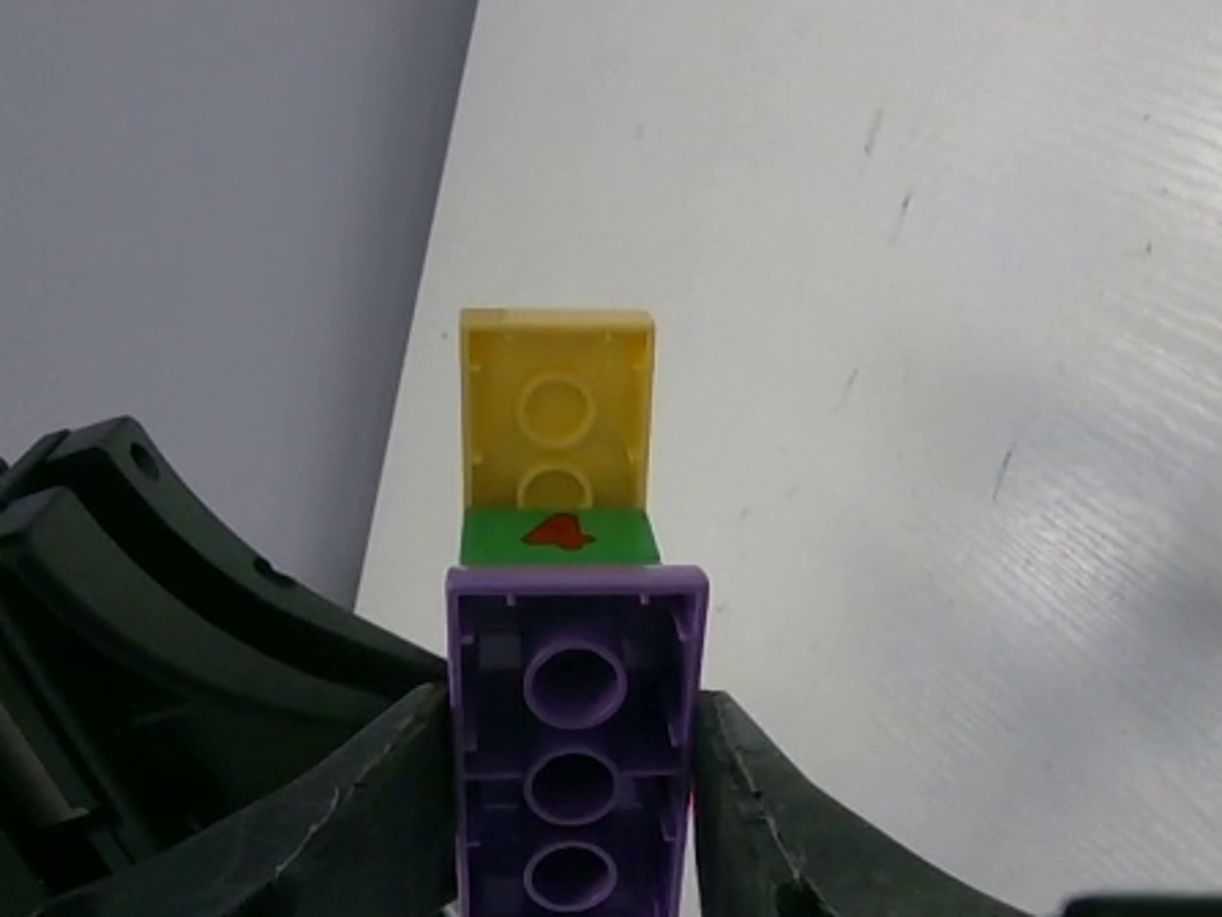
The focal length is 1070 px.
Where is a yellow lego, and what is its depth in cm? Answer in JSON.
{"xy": [555, 383], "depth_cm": 15.8}
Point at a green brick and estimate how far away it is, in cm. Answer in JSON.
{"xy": [500, 539], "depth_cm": 14.9}
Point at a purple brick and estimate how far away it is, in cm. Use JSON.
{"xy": [574, 661], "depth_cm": 14.1}
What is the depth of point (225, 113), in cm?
53.6
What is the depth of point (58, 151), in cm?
50.8
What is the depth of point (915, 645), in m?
0.332
